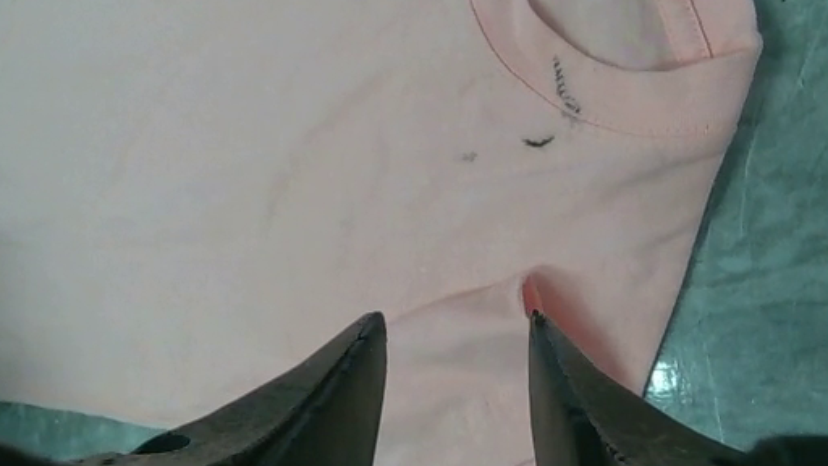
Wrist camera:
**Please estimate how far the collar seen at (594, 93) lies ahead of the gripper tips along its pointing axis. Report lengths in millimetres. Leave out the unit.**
106

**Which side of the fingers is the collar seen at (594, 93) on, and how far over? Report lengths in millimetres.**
right 46

